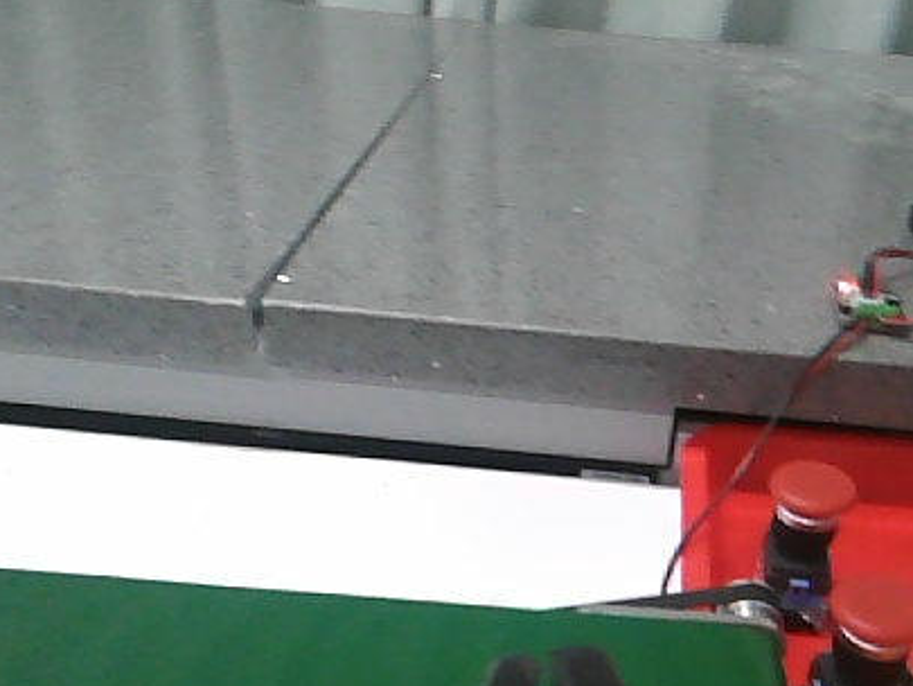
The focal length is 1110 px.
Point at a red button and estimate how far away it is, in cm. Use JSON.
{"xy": [814, 490], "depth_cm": 47.9}
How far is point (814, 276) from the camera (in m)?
0.627
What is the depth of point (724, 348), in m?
0.550
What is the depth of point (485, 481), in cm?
60.8
